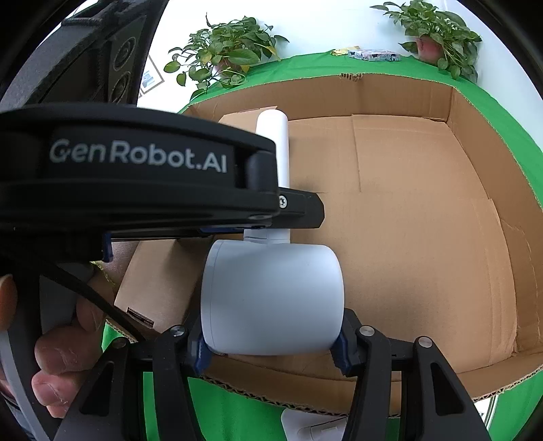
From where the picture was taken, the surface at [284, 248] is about 9.5 cm away.
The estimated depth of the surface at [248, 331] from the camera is 8.0 cm.
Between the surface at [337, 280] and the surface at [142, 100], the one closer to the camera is the surface at [337, 280].
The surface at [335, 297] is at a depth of 8.3 cm.
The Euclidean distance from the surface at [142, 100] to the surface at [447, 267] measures 174.2 cm.
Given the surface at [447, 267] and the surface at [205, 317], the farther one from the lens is the surface at [447, 267].
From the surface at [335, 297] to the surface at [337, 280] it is 0.8 cm.
